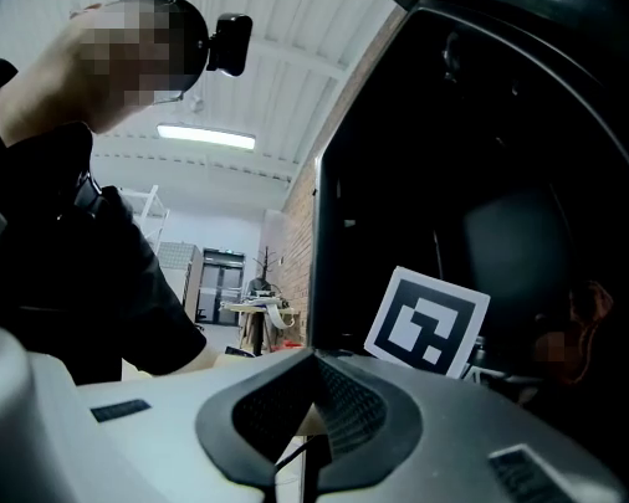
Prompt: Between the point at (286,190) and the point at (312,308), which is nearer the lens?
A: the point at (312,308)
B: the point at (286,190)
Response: A

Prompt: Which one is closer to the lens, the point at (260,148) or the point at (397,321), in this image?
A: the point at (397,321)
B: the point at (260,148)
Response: A

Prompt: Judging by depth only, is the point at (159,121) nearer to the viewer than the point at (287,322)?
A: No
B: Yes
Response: A

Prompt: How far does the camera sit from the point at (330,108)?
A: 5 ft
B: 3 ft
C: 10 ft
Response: A

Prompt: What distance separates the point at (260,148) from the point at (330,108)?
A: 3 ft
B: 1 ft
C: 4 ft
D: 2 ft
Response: C

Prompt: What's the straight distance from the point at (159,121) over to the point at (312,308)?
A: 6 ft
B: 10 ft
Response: B

